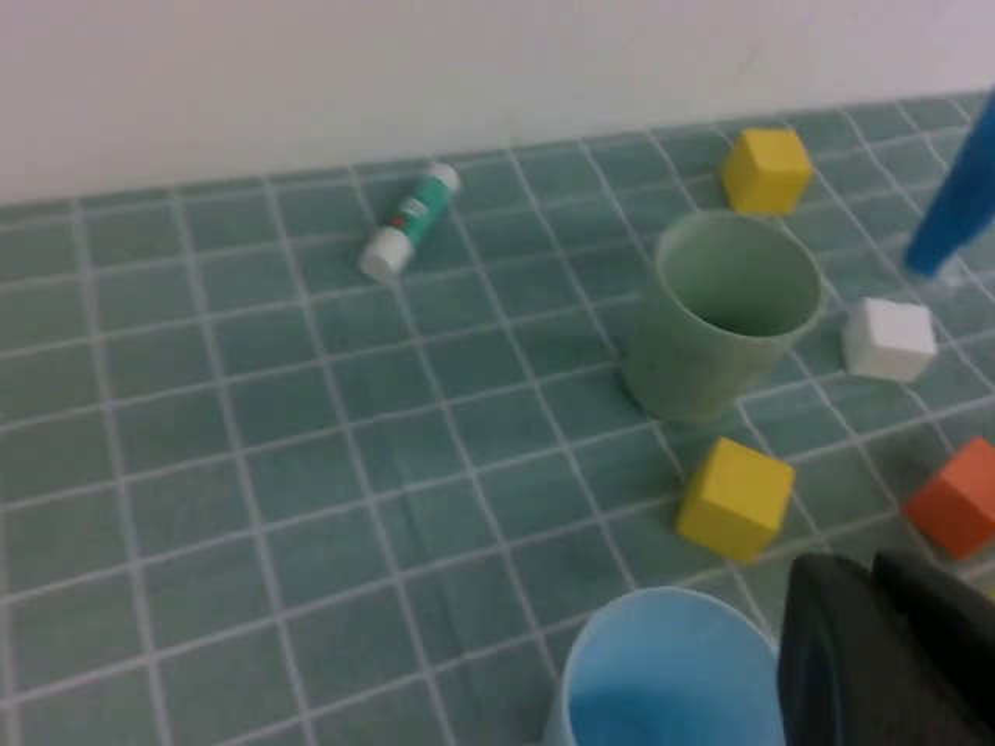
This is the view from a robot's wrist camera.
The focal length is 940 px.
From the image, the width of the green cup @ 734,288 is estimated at 6.6 centimeters.
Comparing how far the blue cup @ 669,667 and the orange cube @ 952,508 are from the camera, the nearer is the blue cup.
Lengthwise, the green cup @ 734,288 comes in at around 10.0 centimeters.
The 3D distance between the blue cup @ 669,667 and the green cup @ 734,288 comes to 18.7 centimeters.
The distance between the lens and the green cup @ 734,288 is 44.5 centimeters.
